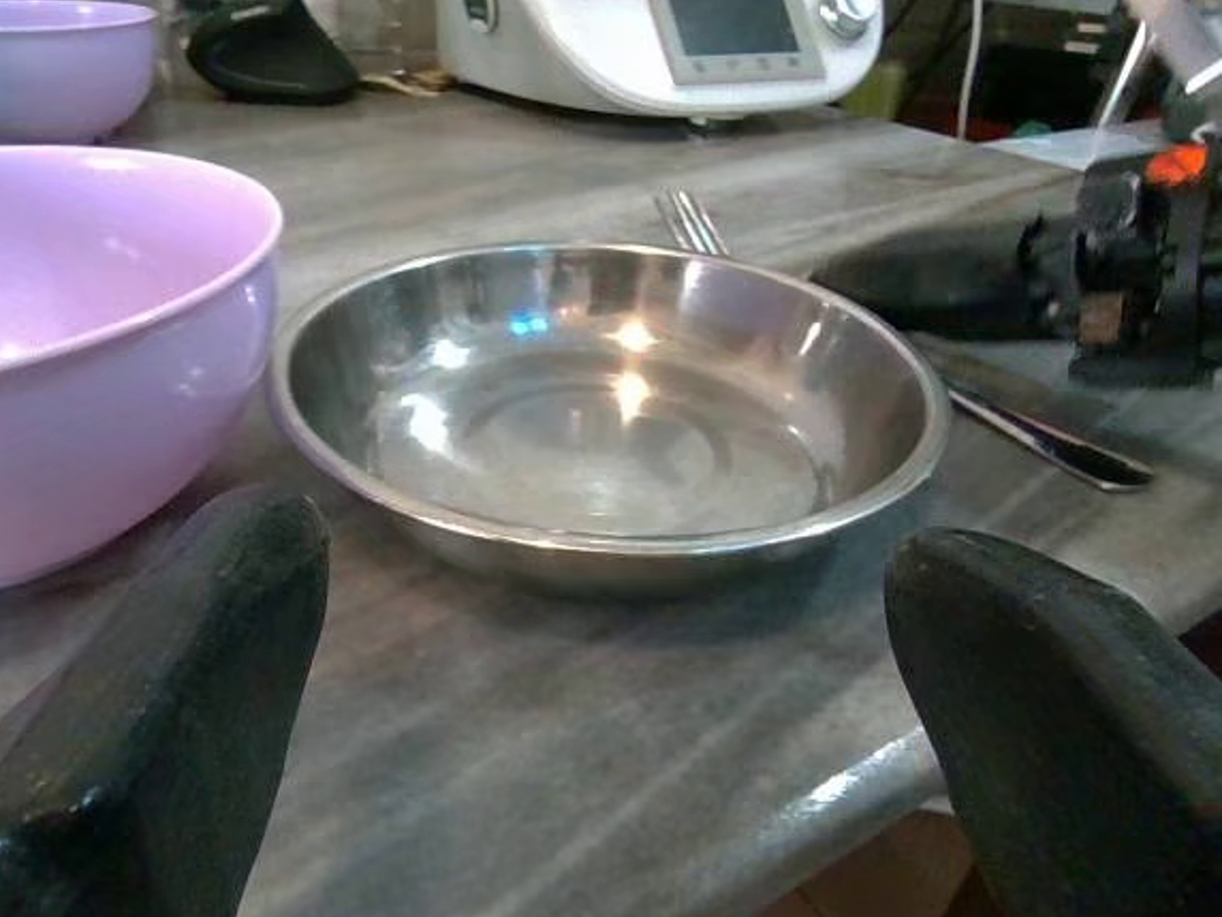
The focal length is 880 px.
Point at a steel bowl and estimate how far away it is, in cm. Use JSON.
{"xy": [601, 422], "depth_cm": 24.1}
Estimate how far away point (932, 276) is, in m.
0.270
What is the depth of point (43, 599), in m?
0.178
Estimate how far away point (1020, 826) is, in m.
0.076
